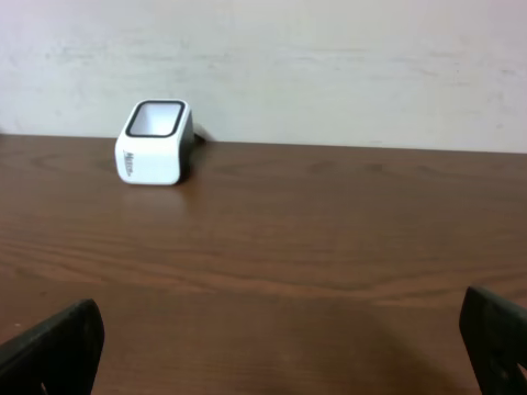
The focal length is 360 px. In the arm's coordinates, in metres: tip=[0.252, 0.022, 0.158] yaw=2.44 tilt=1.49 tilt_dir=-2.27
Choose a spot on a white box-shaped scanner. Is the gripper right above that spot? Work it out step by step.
White box-shaped scanner: pixel (156, 138)
Going straight down, the gripper lands: below the picture
Offset right in the picture ≈ -0.157 m
Offset up in the picture ≈ 0.382 m
Picture right, in the arm's axes = (cos(yaw), sin(yaw)) = (cos(2.44), sin(2.44)) = (-0.764, 0.645)
Picture up, in the arm's axes = (-sin(yaw), cos(yaw)) = (-0.645, -0.764)
Move = offset right × picture right + offset up × picture up = -0.157 × (-0.764, 0.645) + 0.382 × (-0.645, -0.764) = (-0.126, -0.393) m
Target = tip + move = (0.252, 0.022) + (-0.126, -0.393) = (0.126, -0.371) m
Length of the move = √((-0.126)² + (-0.393)²) = 0.413 m
Lined up (within 0.02 m)? 0.413 ≥ 0.02, so no
